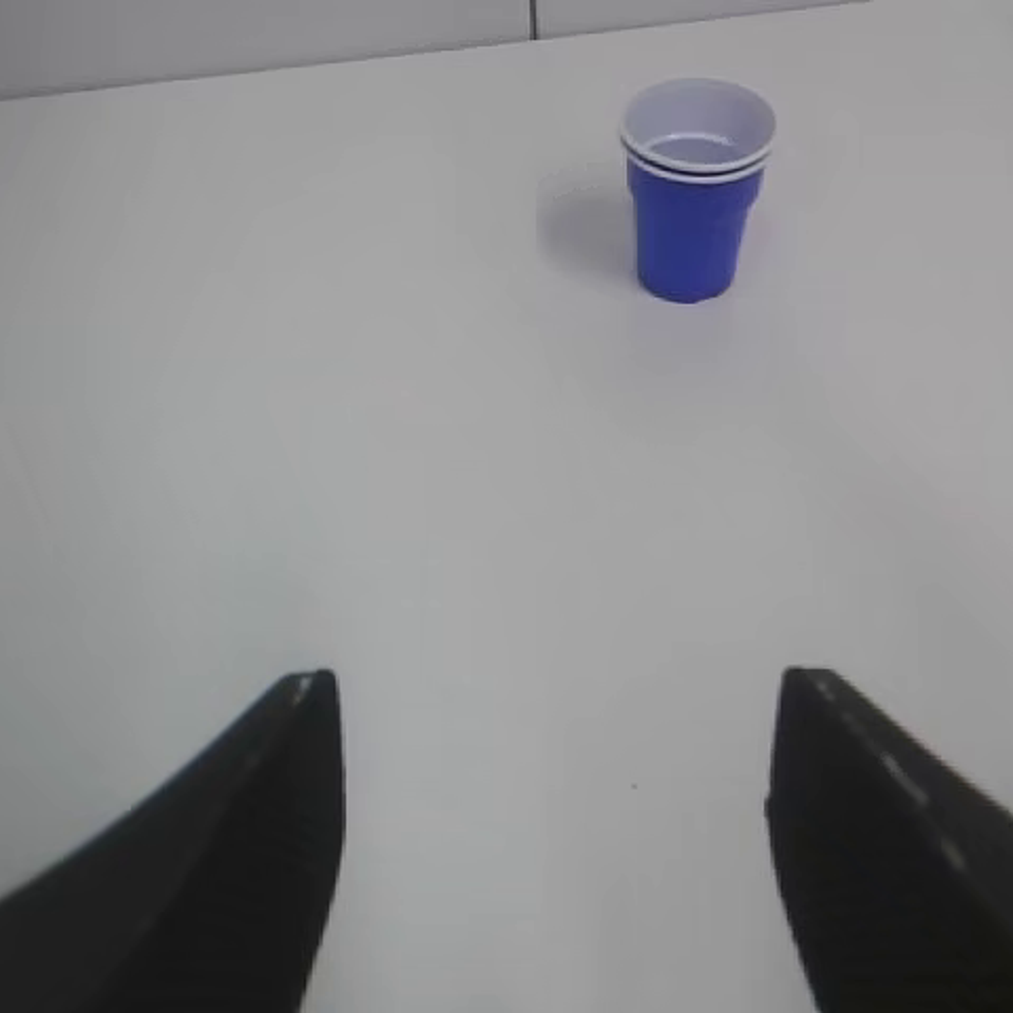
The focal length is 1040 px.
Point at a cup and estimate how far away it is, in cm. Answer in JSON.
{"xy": [697, 136], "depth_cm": 51.2}
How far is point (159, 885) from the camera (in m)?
0.075
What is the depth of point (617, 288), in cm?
53.2
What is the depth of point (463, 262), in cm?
54.6
